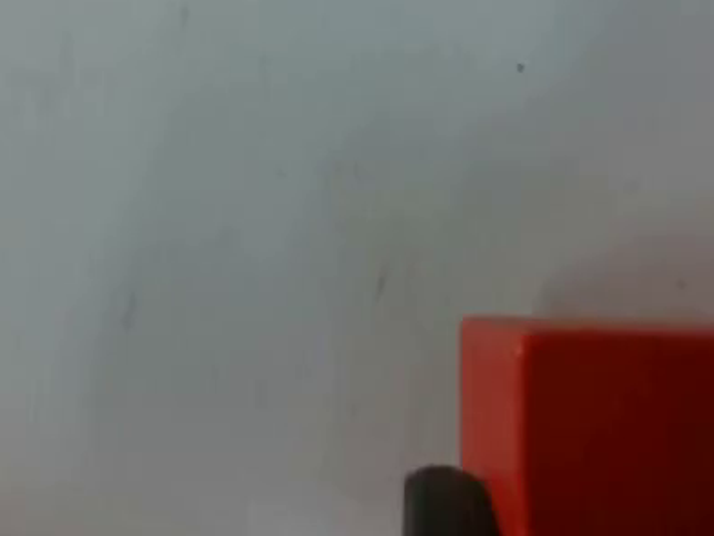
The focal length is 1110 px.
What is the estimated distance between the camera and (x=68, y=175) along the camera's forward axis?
0.175 m

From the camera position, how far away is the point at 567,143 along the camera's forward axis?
0.163m

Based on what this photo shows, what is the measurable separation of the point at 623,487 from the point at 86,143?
108 mm

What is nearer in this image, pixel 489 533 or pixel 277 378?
pixel 489 533

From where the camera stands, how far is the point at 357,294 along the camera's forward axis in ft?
0.547

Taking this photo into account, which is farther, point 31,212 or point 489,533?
point 31,212

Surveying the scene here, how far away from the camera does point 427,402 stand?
16.4 cm

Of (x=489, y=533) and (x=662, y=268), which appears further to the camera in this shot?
(x=662, y=268)

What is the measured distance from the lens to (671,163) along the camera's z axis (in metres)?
0.160

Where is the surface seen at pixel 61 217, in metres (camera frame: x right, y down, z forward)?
(-0.047, -0.008, 0.175)

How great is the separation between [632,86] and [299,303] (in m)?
0.058

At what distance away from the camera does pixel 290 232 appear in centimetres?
16.9

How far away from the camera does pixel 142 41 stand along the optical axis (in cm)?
17.4

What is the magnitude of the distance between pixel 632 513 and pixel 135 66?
0.357ft

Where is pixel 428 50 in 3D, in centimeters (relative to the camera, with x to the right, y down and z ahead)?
(1.1, -3.3, 16.6)

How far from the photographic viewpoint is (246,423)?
16.8 centimetres

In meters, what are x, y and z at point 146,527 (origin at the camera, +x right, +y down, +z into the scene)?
(-0.032, 0.040, 0.170)

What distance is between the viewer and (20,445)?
0.572 feet

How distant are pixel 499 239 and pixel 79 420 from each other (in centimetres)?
7.1

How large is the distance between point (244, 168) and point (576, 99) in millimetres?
50

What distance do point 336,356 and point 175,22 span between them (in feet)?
0.191
